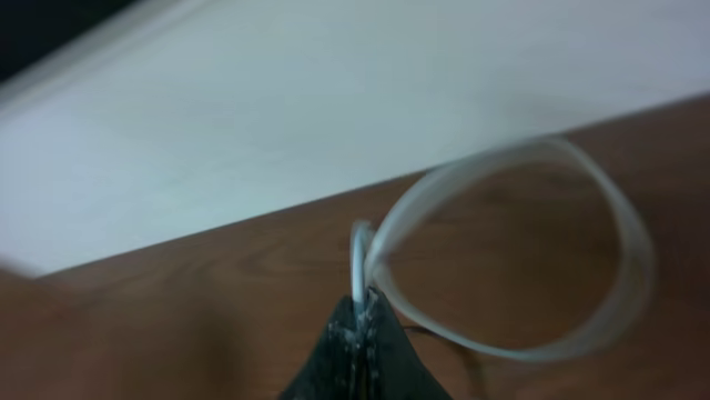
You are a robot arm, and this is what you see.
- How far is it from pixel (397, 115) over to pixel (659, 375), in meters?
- 0.390 meters
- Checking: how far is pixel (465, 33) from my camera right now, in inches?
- 15.5 inches
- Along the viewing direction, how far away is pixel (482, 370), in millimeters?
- 402 millimeters
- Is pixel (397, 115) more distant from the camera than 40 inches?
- no
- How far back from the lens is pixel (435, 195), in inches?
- 22.3 inches
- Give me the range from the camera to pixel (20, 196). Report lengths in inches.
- 28.1 inches
